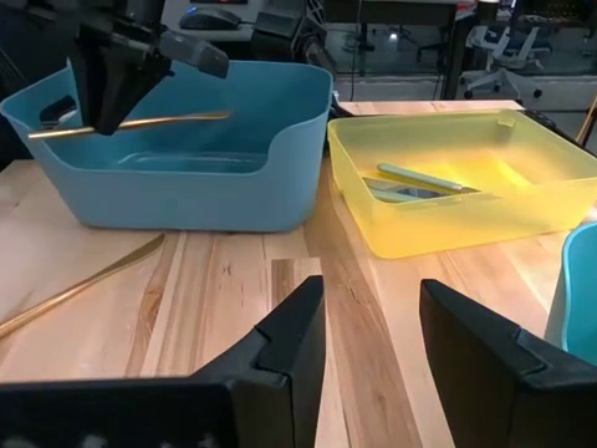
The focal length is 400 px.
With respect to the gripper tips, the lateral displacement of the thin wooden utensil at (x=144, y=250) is 19.7 cm to the left.
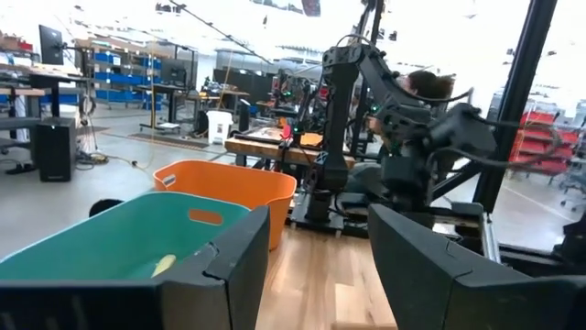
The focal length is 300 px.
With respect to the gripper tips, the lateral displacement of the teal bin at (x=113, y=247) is 26.3 cm to the left.
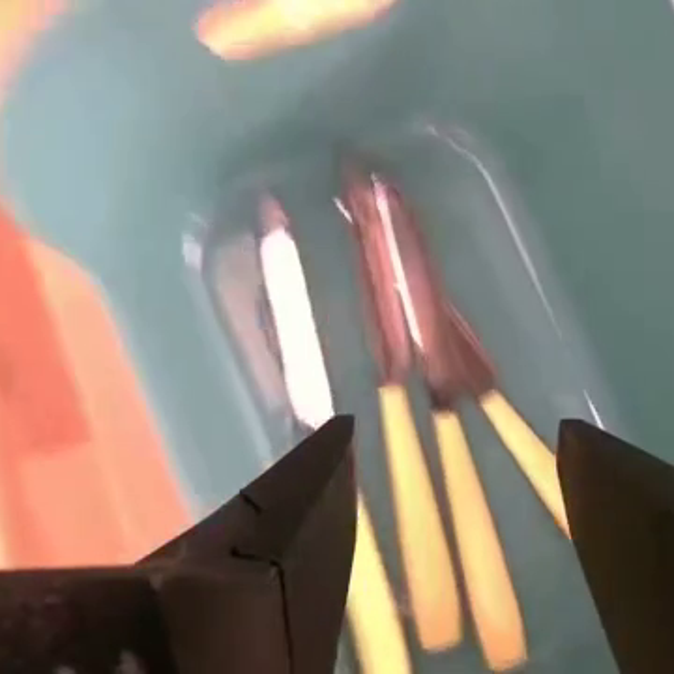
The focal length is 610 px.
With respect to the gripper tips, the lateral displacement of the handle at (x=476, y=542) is 1.5 cm to the right.
